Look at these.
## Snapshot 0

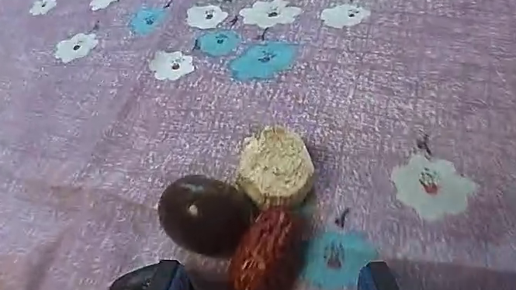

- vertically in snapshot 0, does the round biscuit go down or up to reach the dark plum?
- Down.
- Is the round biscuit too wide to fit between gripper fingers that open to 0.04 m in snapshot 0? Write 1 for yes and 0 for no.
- 0
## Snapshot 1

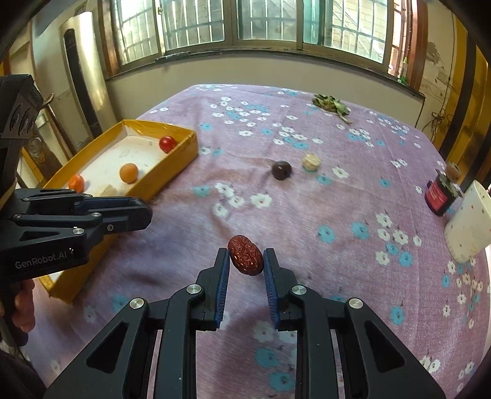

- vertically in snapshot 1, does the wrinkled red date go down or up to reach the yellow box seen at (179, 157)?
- Up.
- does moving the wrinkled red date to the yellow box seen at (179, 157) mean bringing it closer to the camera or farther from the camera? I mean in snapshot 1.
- Farther.
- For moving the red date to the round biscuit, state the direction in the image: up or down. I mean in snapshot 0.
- Up.
